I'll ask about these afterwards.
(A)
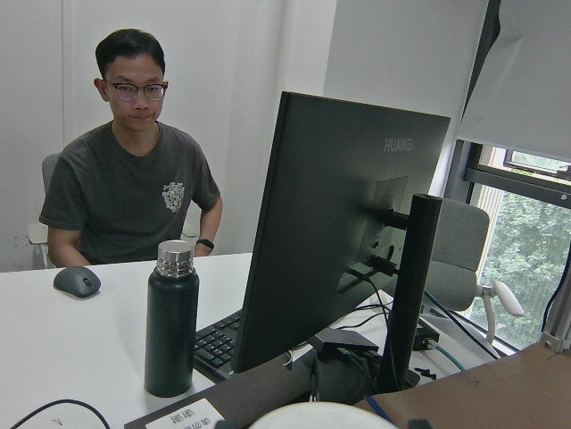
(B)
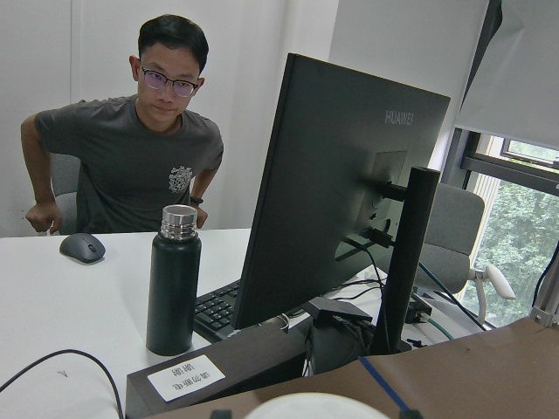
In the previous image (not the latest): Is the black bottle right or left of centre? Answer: left
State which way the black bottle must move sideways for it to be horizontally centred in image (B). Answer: right
